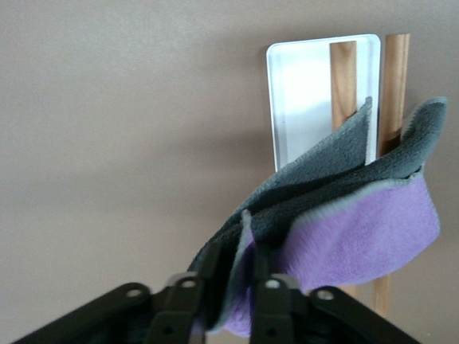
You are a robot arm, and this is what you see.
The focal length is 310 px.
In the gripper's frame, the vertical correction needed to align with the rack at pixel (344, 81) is 10.4 cm up.
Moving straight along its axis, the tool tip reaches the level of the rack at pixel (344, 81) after 2.2 cm.
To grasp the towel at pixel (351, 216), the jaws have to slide right.
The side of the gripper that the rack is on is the right.
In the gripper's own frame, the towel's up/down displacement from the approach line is 3.0 cm up.
